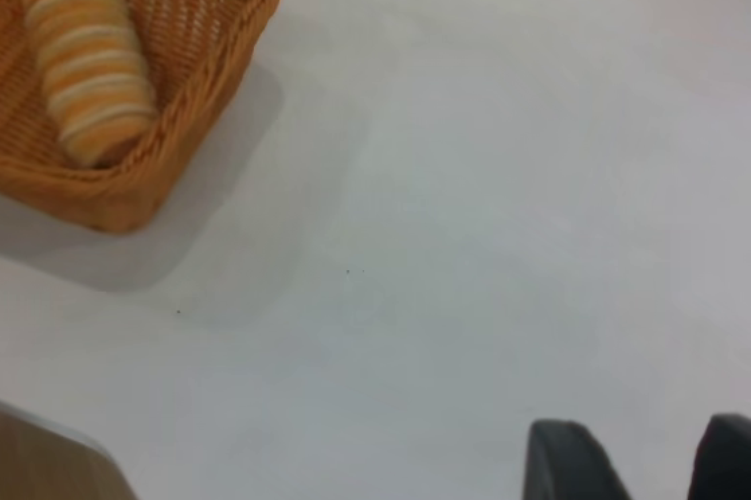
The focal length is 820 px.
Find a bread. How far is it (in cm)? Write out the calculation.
Location: (98, 92)
Opposite edges: (38, 69), (137, 43)
Apparent span = sqrt((137 - 38)^2 + (69 - 43)^2) = 102 px
Actual span ≈ 6.1 cm
Distance = focal length * actual span / apparent span = 820 * 6.1 / 102 = 49.0 cm
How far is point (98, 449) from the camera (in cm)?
42.7
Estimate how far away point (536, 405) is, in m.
0.453
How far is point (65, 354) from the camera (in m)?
0.451
